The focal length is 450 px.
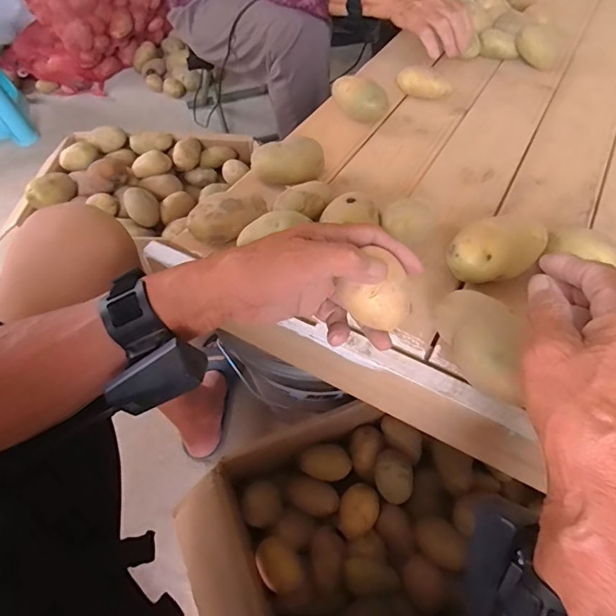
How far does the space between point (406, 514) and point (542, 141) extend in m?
0.546

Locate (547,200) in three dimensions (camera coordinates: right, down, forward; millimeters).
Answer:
(288, -130, 537)

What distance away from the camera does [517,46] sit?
0.715m

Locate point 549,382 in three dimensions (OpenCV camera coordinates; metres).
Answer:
(0.129, 0.039, 0.242)

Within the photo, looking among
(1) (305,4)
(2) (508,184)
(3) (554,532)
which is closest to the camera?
(3) (554,532)

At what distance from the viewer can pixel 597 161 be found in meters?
0.581

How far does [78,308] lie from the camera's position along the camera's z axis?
0.328 metres

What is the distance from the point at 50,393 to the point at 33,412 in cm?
2.0

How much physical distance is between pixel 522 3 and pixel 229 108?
0.890m

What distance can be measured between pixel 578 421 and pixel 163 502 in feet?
2.347

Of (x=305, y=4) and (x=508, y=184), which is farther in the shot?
(x=305, y=4)

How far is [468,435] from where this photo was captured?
0.421 m

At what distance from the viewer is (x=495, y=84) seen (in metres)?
0.699

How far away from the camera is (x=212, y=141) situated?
0.898m

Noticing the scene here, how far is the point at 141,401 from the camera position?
322 mm

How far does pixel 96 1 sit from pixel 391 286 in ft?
4.891

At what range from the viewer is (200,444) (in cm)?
77.0

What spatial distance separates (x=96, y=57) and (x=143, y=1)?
0.229 m

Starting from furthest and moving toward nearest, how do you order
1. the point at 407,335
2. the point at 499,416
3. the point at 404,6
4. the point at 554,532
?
the point at 404,6 > the point at 407,335 > the point at 499,416 > the point at 554,532

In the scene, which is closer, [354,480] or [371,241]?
[371,241]

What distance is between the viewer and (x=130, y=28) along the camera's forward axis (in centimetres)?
138.4

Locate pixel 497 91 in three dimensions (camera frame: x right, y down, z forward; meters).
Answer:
(0.298, -0.340, 0.691)
